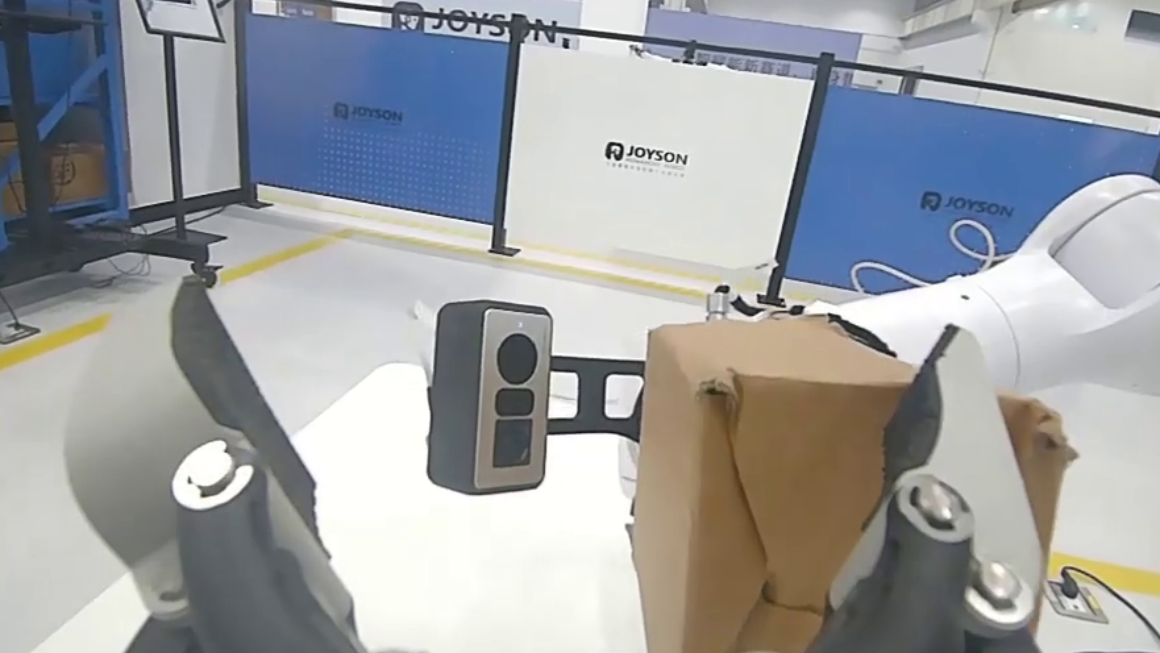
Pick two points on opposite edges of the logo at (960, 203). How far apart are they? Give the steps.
True span ≈ 39.0 cm
Edge pixels: (920, 199), (1013, 209)
Apparent span = √((1013 - 920)² + (209 - 199)²) = 94 px
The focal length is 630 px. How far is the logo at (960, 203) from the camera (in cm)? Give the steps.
Depth = focal length × true span / apparent span = 630 × 39.0 / 94 = 261.4 cm
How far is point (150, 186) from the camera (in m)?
2.88
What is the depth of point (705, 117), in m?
2.85
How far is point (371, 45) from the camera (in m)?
3.10
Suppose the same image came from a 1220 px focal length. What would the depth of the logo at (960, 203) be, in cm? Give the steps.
Depth = focal length × true span / apparent span = 1220 × 39.0 / 94 = 506.2 cm
